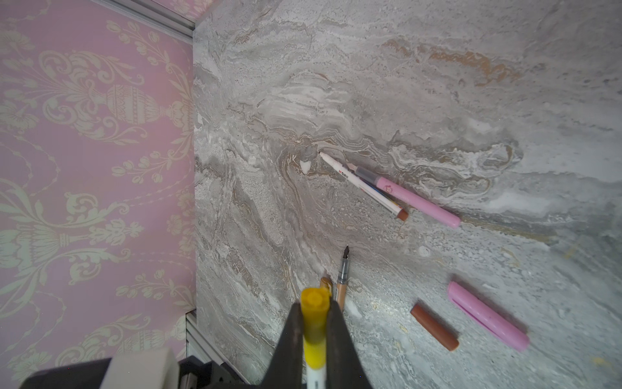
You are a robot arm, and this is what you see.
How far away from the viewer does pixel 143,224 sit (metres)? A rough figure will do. 0.54 metres
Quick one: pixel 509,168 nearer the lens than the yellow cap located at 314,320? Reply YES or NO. NO
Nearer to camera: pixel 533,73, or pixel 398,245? pixel 533,73
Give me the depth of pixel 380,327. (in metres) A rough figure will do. 0.25 metres
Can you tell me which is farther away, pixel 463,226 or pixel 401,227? pixel 401,227
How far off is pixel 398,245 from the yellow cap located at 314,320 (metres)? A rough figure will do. 0.17 metres
